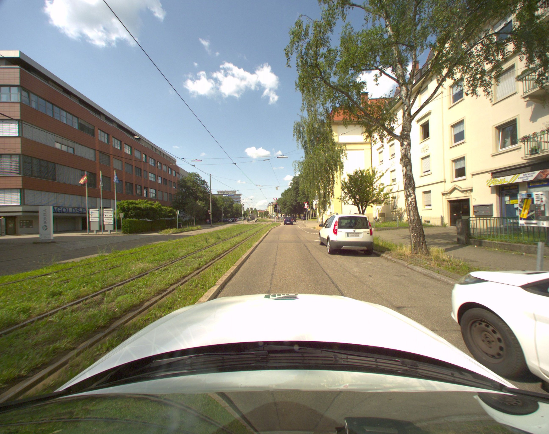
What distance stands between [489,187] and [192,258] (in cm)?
1844

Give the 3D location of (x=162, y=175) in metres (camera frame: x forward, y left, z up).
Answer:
(62.69, 35.26, 12.11)

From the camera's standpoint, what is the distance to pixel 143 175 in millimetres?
52396

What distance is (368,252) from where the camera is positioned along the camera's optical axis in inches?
314

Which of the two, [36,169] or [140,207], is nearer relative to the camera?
[140,207]

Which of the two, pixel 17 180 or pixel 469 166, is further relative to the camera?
pixel 17 180

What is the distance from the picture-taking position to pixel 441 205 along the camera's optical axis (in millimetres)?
17631

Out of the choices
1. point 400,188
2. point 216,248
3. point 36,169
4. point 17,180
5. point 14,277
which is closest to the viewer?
point 14,277

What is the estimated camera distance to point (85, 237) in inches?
790

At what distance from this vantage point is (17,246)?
550 inches

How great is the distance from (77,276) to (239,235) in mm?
12388

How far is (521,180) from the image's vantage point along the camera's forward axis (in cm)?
1136

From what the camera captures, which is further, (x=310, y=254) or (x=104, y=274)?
(x=310, y=254)

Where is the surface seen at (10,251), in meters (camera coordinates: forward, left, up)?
(12.21, 15.93, -2.10)

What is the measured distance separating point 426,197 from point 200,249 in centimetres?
2081

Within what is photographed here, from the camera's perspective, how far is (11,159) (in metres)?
25.5

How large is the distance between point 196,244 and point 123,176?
44741 millimetres

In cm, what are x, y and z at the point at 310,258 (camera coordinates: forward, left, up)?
(738, -116, -151)

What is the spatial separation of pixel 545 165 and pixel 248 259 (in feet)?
50.9

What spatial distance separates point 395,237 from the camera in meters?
12.5

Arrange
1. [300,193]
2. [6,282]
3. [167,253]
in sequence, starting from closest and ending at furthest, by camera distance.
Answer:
[6,282] → [167,253] → [300,193]

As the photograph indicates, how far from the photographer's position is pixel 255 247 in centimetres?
1008

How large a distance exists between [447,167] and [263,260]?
726 inches
